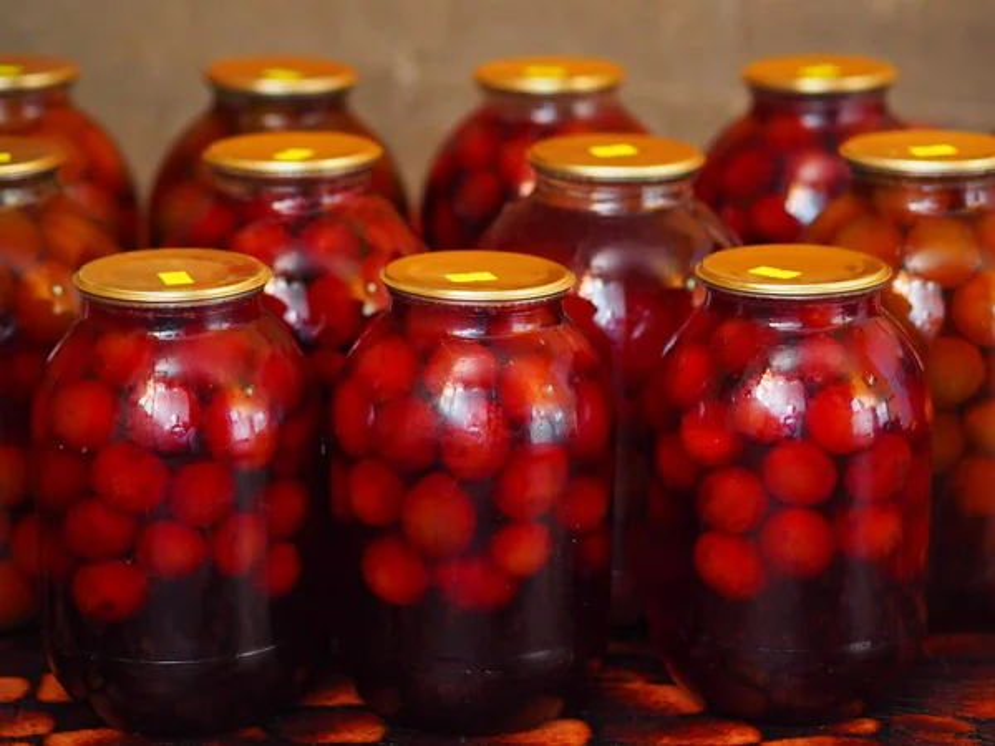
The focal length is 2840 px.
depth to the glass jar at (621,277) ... 1.31 m
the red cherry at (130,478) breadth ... 0.03 m
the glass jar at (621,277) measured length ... 0.23 m
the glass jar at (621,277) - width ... 0.12 m
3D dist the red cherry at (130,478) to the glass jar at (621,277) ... 0.26 m
